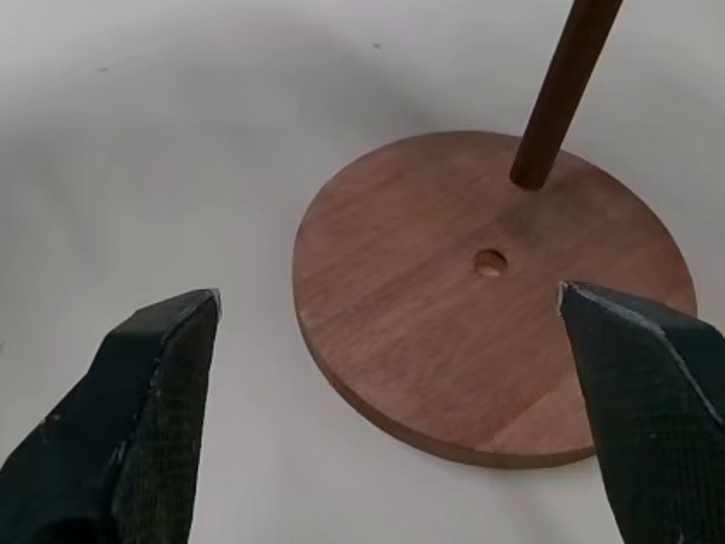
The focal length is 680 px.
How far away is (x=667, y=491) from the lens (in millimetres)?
74

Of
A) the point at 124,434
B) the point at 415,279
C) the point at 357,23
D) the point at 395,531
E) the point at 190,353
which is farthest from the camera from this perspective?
the point at 357,23

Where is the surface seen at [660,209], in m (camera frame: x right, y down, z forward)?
(0.119, -0.025, 0.278)

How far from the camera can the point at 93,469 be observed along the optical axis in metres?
0.060

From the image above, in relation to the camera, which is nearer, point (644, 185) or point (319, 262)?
point (319, 262)

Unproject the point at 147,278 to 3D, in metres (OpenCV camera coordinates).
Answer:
(-0.079, 0.002, 0.245)

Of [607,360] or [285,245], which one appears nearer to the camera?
[607,360]

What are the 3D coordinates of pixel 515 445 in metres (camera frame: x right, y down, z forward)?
(0.045, 0.051, 0.207)

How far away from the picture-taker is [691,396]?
71 mm

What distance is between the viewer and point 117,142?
0.285m

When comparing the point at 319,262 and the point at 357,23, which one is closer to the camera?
the point at 319,262

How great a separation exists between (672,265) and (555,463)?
0.089 metres

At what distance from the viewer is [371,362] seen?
221 mm

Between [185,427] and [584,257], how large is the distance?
0.652ft

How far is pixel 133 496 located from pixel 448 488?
0.515ft

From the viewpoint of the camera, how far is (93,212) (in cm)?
26.1

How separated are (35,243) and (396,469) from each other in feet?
0.517

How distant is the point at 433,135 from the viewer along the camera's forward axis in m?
0.285

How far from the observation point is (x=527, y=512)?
0.666 ft

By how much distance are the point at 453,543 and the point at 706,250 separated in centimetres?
15.3

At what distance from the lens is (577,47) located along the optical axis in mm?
206

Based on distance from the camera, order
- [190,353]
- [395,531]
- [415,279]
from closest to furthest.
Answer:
[190,353], [395,531], [415,279]

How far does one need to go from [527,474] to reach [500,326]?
4.8cm
